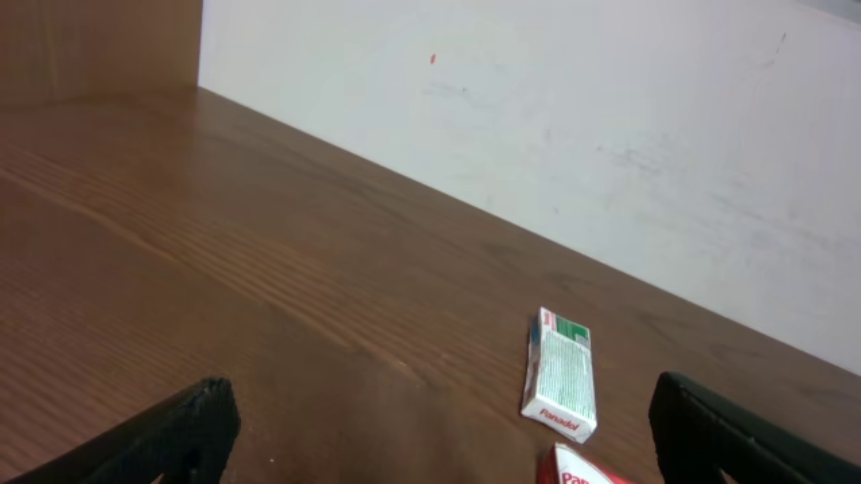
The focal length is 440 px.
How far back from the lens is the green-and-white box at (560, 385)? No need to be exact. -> It's 0.33 meters away.
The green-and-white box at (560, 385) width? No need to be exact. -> Probably around 0.05 meters.
